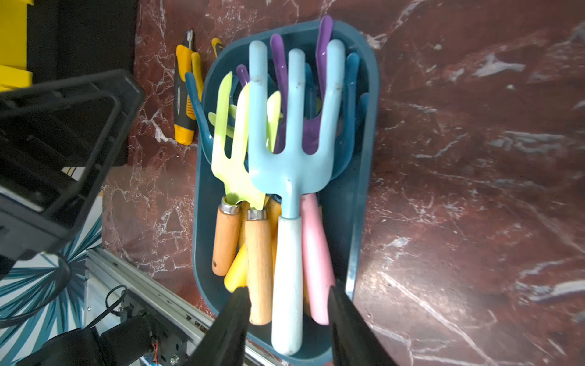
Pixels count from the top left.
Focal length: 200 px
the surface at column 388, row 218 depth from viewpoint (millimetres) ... 188
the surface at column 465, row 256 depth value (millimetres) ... 162
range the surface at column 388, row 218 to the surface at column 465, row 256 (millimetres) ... 59
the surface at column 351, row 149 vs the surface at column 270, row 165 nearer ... surface at column 270, row 165
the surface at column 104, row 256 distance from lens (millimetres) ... 497
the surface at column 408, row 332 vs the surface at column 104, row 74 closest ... surface at column 104, row 74
